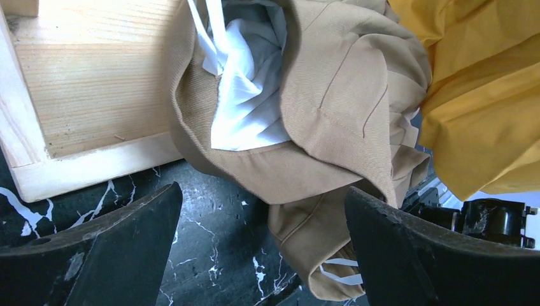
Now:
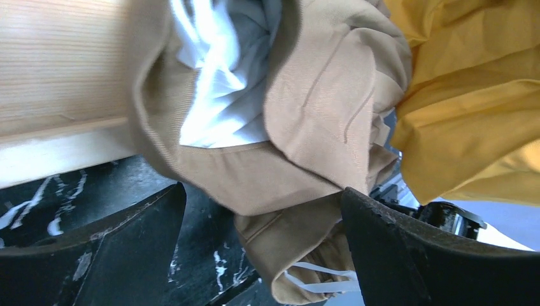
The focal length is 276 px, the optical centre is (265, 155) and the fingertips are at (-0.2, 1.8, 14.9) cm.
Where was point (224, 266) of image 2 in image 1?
[263, 272]
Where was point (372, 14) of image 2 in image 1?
[378, 20]
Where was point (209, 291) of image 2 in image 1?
[251, 296]
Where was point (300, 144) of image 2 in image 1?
[318, 140]
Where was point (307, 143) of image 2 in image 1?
[325, 139]
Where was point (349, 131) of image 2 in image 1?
[366, 126]
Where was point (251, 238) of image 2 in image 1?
[285, 238]
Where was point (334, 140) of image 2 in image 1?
[352, 135]
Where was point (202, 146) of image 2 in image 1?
[231, 149]
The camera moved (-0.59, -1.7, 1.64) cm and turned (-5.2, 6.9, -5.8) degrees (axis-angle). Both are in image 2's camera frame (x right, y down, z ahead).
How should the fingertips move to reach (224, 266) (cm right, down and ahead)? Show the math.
Same point in image 1: (263, 272)
Lens distortion: small
With the camera's turn undone = (263, 272) rotated by (5.2, -6.9, 5.8) degrees = (220, 242)
Shift in y = 242 − 266 = -24 px
Pixels from centre = 242 − 155 = 87 px
Depth = (focal length × move down − pixels from centre × move ahead) ÷ shift = (276 × (-1.7) − 87 × 1.64) ÷ (-24) = (-469.2 − 142.68) ÷ (-24) = -611.88 ÷ (-24) = 25.5 cm
Right of the camera = (x − centre x) × depth ÷ focal length = (224 − 265) × 25.5 ÷ 276 = -3.8 cm
Down from the camera = (y − centre y) × depth ÷ focal length = (266 − 155) × 25.5 ÷ 276 = 10.3 cm
Offset = (right, down, depth) − fingertips = (-3.8, 10.3, 25.5) − (-0.2, 1.8, 14.9) = (-3.6, 8.5, 10.6) cm
Between the fingers? no
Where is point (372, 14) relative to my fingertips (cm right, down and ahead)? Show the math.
Same point in image 1: (378, 20)
Lens distortion: small, but the parallax is too slight for a reliable depth
Depth ≈ 26.8 cm
Right of the camera ≈ 10.5 cm
Down from the camera ≈ -13.9 cm
Offset = (right, down, depth) − fingertips = (10.5, -13.9, 26.8) − (-0.2, 1.8, 14.9) = (10.7, -15.7, 11.9) cm
Between the fingers? no
